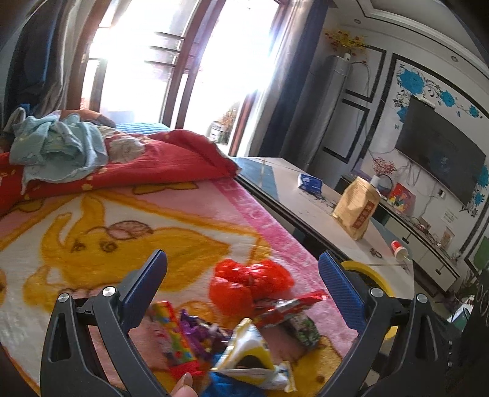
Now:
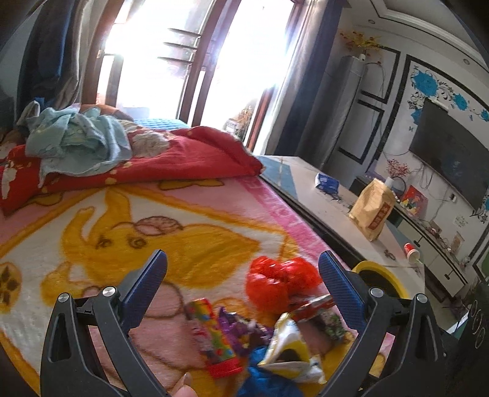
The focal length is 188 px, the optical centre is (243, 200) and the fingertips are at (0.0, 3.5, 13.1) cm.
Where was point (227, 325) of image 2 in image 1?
[189, 328]
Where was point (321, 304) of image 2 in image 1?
[288, 308]
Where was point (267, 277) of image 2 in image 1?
[230, 281]
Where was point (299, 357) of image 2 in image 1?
[263, 363]
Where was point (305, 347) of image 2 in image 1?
[269, 353]
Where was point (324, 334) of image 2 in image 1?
[294, 340]
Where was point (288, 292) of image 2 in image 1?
[252, 296]
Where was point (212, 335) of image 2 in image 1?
[171, 338]
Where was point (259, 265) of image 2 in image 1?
[222, 268]
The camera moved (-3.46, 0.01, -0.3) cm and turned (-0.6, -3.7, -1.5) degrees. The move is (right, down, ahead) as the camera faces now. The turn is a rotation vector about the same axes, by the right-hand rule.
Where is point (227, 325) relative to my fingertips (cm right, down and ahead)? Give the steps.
In image 1: (189, 328)
Lens distortion: too large to triangulate
Depth ≈ 17.6 cm
Right of the camera ≈ -1.7 cm
Down from the camera ≈ 13.9 cm
From the fingertips = (right, down, depth) − fingertips = (-1.7, 13.9, 17.6) − (0.0, 3.5, 13.1) = (-1.7, 10.4, 4.5) cm
Between the fingers? no
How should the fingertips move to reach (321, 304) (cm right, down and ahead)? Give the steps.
In image 1: (288, 308)
Lens distortion: too large to triangulate
Depth ≈ 19.6 cm
Right of the camera ≈ 9.9 cm
Down from the camera ≈ 13.0 cm
From the fingertips = (right, down, depth) − fingertips = (9.9, 13.0, 19.6) − (0.0, 3.5, 13.1) = (9.9, 9.5, 6.5) cm
Between the fingers? no
